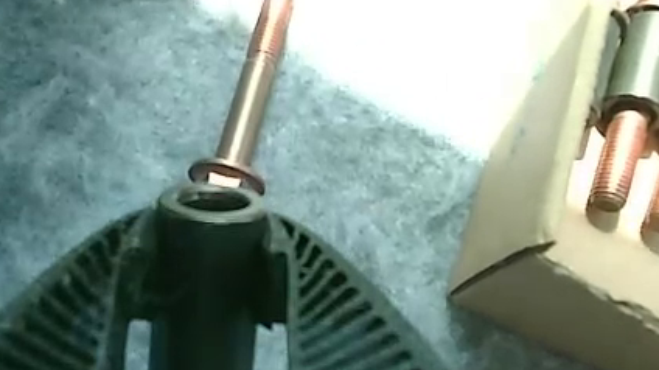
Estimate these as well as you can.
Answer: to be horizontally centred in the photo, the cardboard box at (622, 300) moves left.
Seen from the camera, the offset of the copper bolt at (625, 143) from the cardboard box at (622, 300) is 3 cm to the right, 3 cm up and 6 cm forward.
